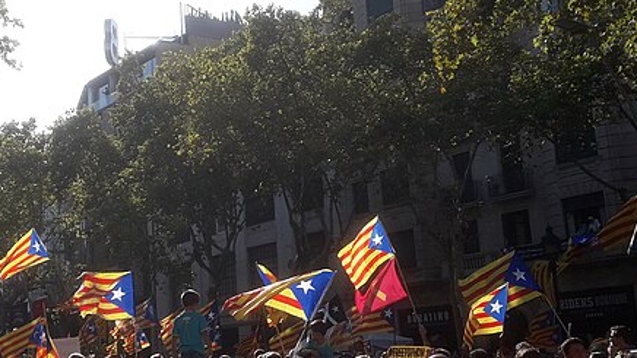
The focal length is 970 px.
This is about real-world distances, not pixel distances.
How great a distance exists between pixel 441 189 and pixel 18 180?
20.6m

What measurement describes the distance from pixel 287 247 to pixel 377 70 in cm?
1454

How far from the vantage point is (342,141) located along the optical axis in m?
30.2

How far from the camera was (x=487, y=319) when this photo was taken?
14.1 m

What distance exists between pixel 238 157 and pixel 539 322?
47.7 feet

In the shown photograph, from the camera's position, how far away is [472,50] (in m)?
17.8

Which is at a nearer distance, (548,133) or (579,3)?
(579,3)

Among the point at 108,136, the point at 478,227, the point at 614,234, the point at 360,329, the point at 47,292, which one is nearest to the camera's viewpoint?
the point at 360,329

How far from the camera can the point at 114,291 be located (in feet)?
61.8

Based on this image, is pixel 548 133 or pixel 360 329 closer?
pixel 360 329

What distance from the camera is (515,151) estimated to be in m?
31.7

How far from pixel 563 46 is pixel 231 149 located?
12233mm

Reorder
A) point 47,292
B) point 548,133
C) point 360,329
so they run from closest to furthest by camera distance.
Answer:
point 360,329 → point 548,133 → point 47,292

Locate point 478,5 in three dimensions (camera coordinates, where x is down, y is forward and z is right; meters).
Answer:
(-2.96, 16.66, 2.71)

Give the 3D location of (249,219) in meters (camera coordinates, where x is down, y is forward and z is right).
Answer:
(1.96, 46.20, -3.33)

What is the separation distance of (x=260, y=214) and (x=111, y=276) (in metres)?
26.6

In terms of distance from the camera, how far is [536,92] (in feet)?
89.0

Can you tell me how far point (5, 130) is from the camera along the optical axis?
157 feet

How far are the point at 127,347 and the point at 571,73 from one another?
13.4m

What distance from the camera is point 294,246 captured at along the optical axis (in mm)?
42973

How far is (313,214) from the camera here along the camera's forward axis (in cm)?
4257

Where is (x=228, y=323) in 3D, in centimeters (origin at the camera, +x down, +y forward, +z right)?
(681, 4553, -424)

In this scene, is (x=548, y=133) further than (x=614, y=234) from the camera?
Yes
